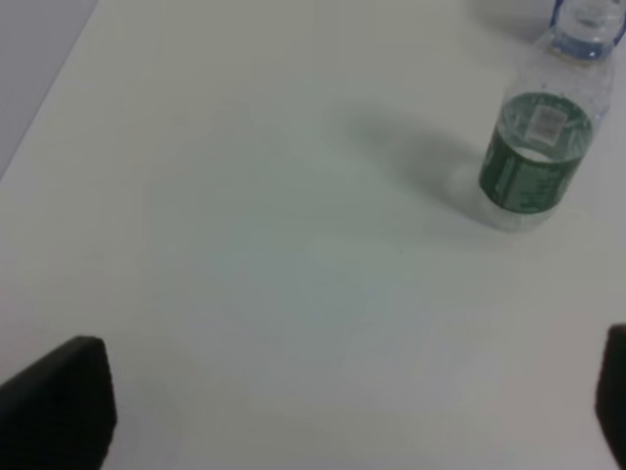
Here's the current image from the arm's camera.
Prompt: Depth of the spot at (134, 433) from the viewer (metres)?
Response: approx. 0.328 metres

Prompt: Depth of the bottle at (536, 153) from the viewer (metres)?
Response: approx. 0.358 metres

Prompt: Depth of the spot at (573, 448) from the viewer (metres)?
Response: approx. 0.328 metres

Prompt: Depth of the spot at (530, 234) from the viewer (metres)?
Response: approx. 0.422 metres

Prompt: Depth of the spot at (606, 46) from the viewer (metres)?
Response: approx. 0.322 metres

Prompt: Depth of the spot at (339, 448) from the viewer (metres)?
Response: approx. 0.325 metres

